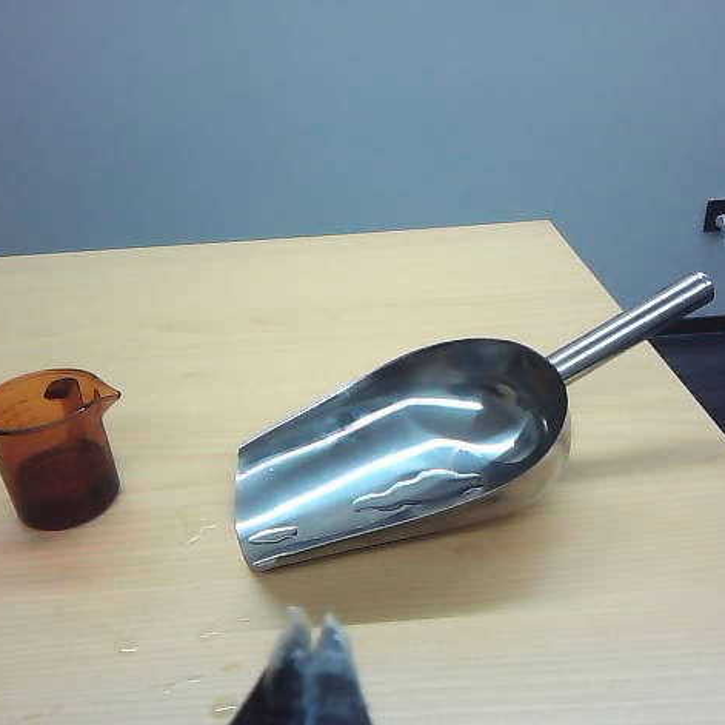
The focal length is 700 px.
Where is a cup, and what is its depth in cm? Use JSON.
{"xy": [43, 447], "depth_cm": 32.7}
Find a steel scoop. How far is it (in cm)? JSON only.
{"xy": [411, 444], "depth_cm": 35.9}
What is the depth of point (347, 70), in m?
1.669
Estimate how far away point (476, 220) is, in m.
1.895
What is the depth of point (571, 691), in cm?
25.7
